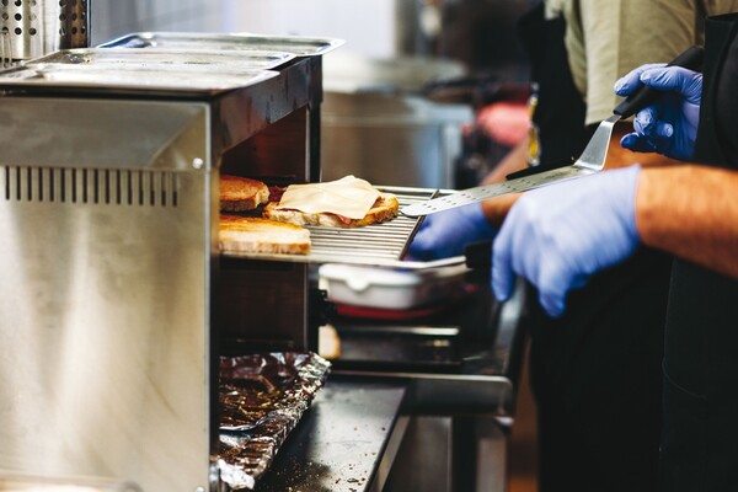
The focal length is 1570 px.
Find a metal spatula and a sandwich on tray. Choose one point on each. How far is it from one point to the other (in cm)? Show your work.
Metal spatula: at (560, 174), depth ≈ 153.4 cm
Sandwich on tray: at (333, 204), depth ≈ 148.1 cm
Gap across the image ≈ 22.2 cm
Depth gap = 153.4 - 148.1 = 5.3 cm
Straight-line distance = sqrt(gap across the image^2 + depth gap^2) = sqrt(22.2^2 + 5.3^2) = 22.8 cm
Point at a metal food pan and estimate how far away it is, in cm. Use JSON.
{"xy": [164, 58], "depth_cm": 144.7}
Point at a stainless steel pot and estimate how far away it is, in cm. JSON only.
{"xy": [390, 122], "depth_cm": 293.4}
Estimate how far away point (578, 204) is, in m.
1.619
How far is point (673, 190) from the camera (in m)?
1.500
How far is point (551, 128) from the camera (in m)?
2.054
